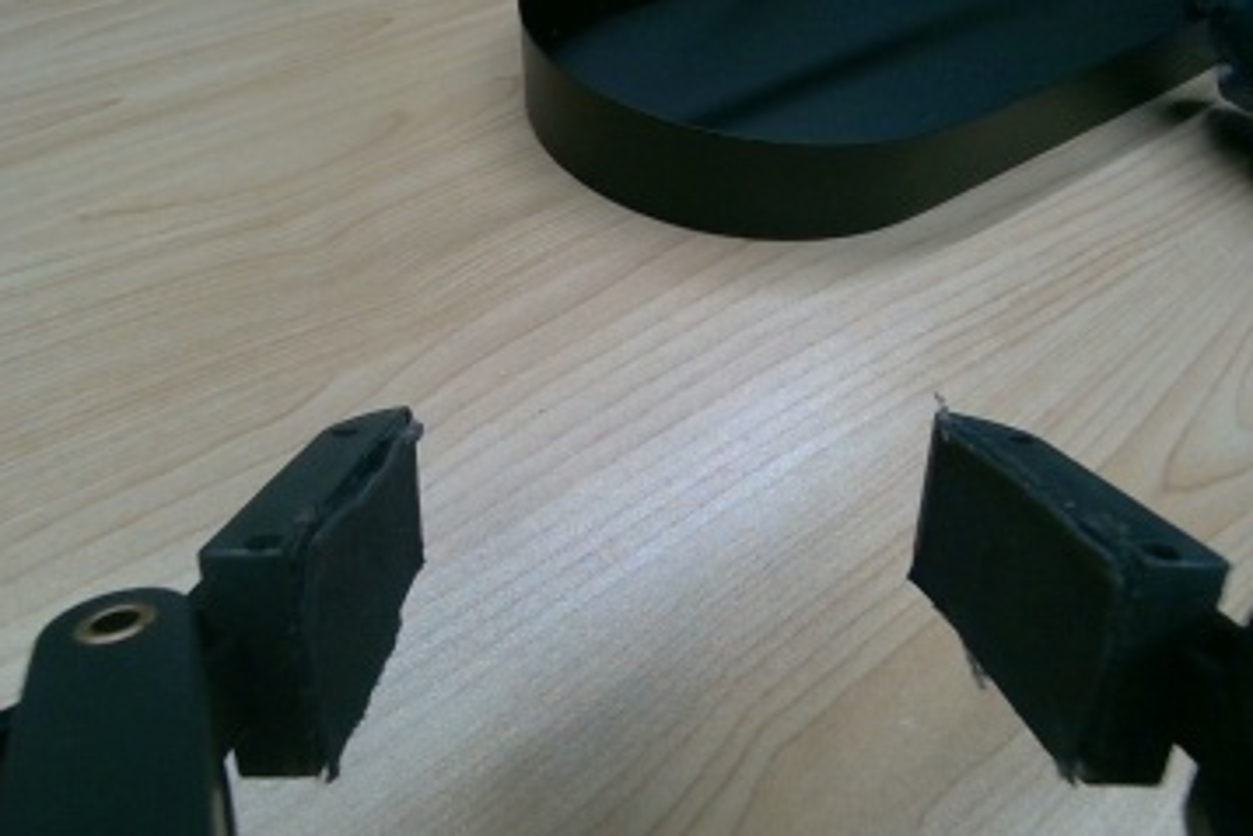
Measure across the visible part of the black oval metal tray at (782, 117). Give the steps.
True size ≈ 18.7 cm
Opposite edges: (530, 117), (1111, 117)
Size in pixels = 1111 - 530 = 581 px
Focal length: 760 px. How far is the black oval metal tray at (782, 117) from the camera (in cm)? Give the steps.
Distance from the camera = focal length * true size / size in pixels = 760 * 18.7 / 581 = 24.5 cm
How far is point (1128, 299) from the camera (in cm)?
19.9
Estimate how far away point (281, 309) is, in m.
0.192
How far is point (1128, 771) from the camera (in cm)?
7.1
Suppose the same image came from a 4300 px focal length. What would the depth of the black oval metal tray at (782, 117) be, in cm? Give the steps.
Distance from the camera = focal length * true size / size in pixels = 4300 * 18.7 / 581 = 138.4 cm
